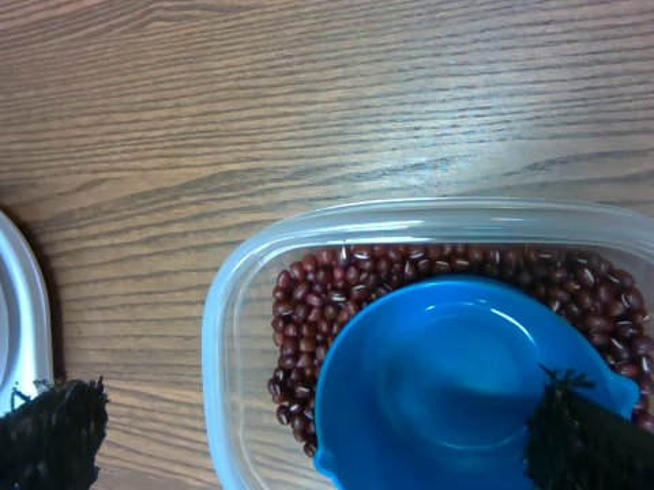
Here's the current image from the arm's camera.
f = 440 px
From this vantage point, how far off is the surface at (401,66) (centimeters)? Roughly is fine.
20 cm

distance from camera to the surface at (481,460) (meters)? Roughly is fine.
0.15 m

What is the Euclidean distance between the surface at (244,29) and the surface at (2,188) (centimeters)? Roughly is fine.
19 cm

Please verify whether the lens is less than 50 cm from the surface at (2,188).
yes

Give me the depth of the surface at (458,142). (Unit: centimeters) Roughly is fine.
19 cm

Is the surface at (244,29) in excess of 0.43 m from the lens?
no

